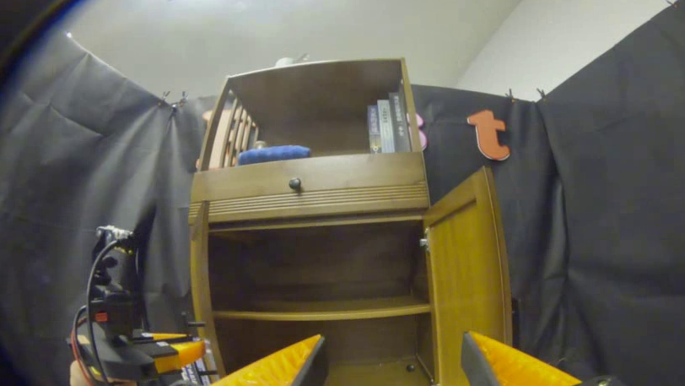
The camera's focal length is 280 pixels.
Question: Which is farther away in this picture, the blue cloth at pixel <272, 154> or the spot at pixel <428, 144>? Reply in plain English.
Answer: The spot at pixel <428, 144>, by depth.

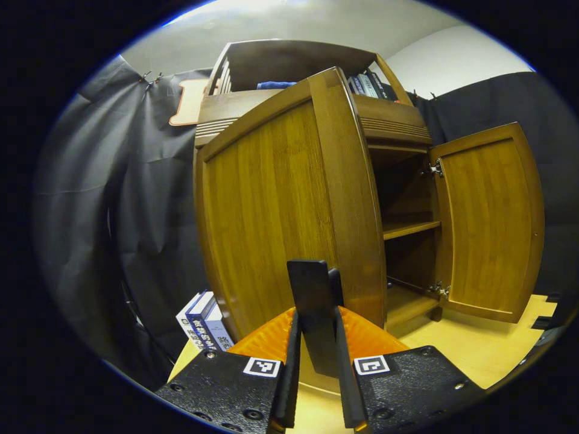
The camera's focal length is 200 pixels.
Question: Which is farther away in this picture, the spot at pixel <430, 176> or the dark bar handle at pixel <311, 283>? Reply in plain English.
Answer: The spot at pixel <430, 176>, by depth.

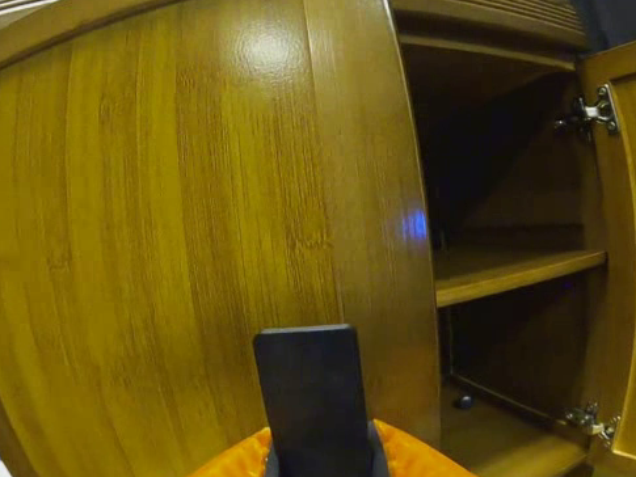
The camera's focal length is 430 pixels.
Question: Which is farther away in this picture, the dark handle at pixel <311, 439> or the spot at pixel <588, 320>? Reply in plain English.
Answer: The spot at pixel <588, 320>, by depth.

